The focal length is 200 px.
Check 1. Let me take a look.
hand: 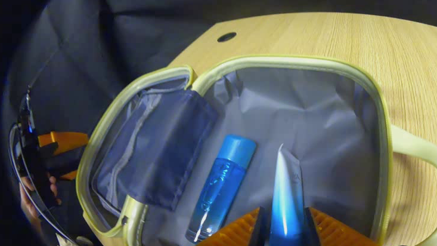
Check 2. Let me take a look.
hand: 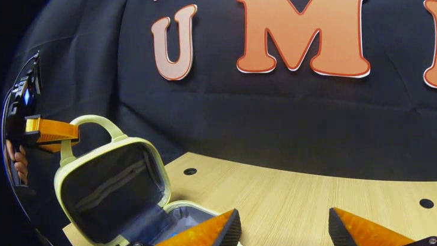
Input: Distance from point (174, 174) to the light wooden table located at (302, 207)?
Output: 477 millimetres.
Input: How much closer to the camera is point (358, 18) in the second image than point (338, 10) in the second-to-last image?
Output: 60 millimetres.
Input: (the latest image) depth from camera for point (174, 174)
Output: 713 millimetres.
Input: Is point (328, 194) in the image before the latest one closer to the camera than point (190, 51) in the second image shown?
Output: Yes.
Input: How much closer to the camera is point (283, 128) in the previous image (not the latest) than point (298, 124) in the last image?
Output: 283 millimetres.
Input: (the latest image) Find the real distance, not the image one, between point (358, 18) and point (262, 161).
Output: 587 millimetres.
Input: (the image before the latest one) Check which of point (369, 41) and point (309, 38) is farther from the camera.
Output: Point (309, 38).
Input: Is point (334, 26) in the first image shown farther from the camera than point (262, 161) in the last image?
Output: No.
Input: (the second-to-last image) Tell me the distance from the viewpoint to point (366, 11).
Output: 329 millimetres.
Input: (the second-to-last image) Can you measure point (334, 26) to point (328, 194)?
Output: 400 millimetres.
